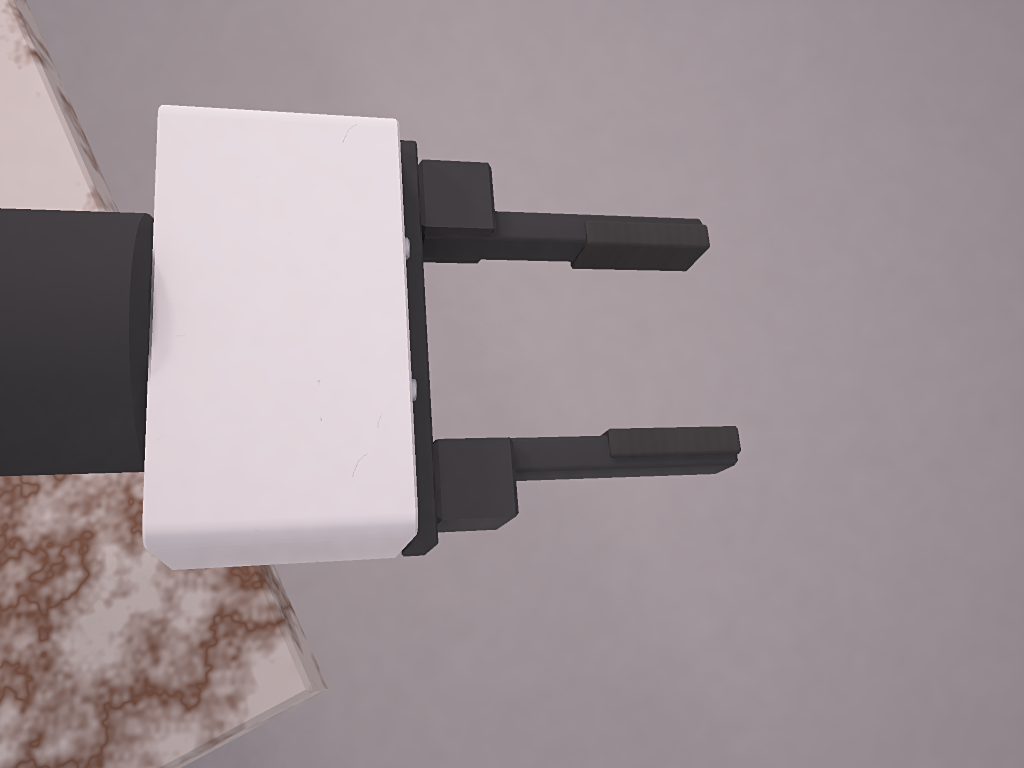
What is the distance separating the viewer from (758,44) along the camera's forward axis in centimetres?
132.0

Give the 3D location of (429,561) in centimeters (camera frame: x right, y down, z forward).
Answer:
(-10.2, 21.9, 111.3)

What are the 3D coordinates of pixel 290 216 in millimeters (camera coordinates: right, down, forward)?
(-48, -37, 198)

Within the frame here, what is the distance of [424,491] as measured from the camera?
200 mm

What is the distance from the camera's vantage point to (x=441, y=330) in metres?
1.199

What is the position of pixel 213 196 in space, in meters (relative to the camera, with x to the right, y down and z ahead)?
(-0.064, -0.040, 0.195)

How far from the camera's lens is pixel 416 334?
21.1 cm

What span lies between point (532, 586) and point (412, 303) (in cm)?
93.1

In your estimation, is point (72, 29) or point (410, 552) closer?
point (410, 552)

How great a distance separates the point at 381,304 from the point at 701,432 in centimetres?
8.4

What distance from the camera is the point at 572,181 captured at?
4.131 ft

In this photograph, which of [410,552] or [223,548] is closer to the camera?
[223,548]

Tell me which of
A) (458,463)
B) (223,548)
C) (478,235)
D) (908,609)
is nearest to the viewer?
(223,548)

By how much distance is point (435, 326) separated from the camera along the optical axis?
1.200 m

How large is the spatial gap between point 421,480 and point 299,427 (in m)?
0.031

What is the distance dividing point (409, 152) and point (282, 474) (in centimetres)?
8.9

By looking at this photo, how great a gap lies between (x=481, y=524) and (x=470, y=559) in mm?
922

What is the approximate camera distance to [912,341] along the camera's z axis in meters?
1.188

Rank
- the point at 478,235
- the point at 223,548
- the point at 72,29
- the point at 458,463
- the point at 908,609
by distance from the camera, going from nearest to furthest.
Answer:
1. the point at 223,548
2. the point at 458,463
3. the point at 478,235
4. the point at 908,609
5. the point at 72,29

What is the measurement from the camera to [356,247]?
19.9cm

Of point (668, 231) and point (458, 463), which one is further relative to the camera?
point (668, 231)

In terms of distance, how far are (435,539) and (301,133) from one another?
0.315 feet

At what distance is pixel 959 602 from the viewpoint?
1.094 m
